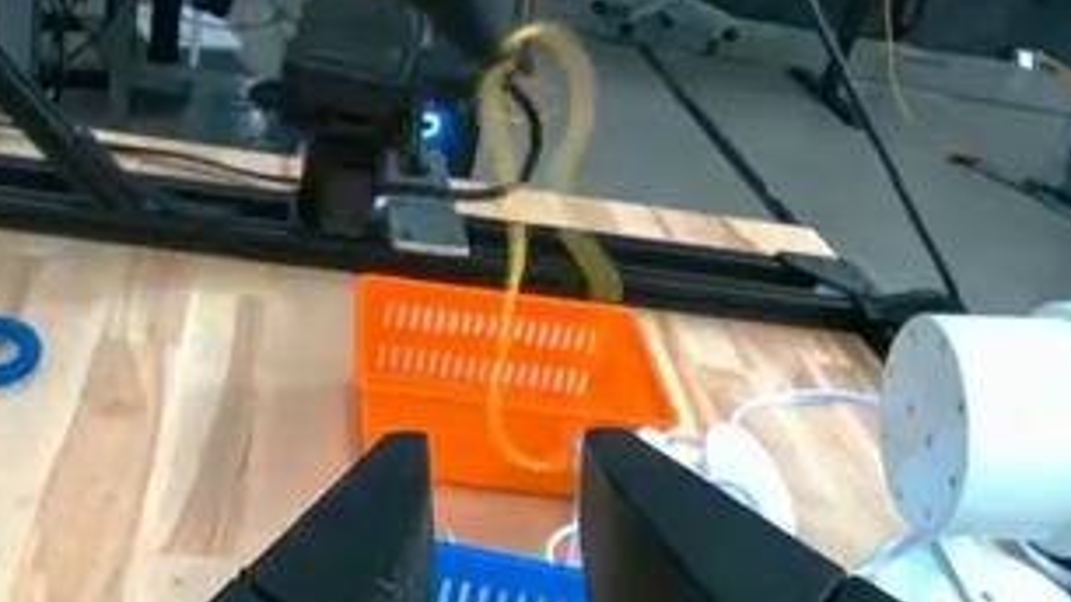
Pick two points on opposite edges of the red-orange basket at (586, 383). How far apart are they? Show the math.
True size ≈ 16.6 cm
Edges: (354, 372), (674, 411)
Size in pixels = sqrt((674 - 354)^2 + (411 - 372)^2) = 322 px
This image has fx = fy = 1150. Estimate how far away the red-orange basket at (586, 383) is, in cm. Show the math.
Depth = focal length * true size / size in pixels = 1150 * 16.6 / 322 = 59.3 cm
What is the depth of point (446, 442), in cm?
53.5
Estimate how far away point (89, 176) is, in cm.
70.8
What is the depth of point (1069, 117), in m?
4.379
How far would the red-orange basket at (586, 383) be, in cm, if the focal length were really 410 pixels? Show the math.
Depth = focal length * true size / size in pixels = 410 * 16.6 / 322 = 21.1 cm
